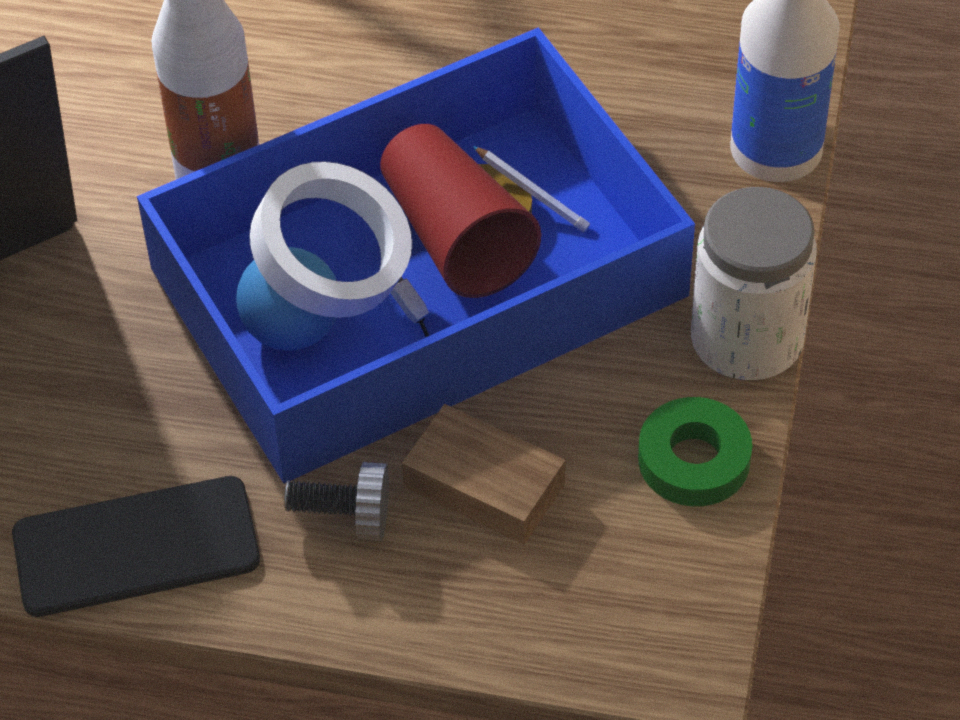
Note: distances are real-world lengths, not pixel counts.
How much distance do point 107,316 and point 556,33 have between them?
15.48 inches

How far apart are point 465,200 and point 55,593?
35.5cm

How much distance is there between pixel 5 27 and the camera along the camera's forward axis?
1817 mm

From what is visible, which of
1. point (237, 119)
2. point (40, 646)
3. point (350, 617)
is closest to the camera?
point (350, 617)

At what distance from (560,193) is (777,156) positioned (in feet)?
0.489

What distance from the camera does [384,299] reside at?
1657 millimetres

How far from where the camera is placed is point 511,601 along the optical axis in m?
1.521

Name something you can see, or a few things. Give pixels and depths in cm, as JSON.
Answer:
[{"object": "bolt", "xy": [347, 499], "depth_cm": 153.1}]

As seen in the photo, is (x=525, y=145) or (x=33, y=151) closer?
(x=33, y=151)

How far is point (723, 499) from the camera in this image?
1560mm

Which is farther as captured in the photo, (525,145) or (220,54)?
(525,145)

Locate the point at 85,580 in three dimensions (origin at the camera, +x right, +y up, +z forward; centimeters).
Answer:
(-24.0, -13.4, 152.6)

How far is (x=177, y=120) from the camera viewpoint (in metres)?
1.642

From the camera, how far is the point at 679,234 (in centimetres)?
159.8

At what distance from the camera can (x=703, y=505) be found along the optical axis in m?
1.558

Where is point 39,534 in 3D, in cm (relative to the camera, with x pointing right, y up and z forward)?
(-27.2, -10.8, 154.6)

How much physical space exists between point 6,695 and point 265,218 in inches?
36.33

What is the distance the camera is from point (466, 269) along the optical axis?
5.374 feet
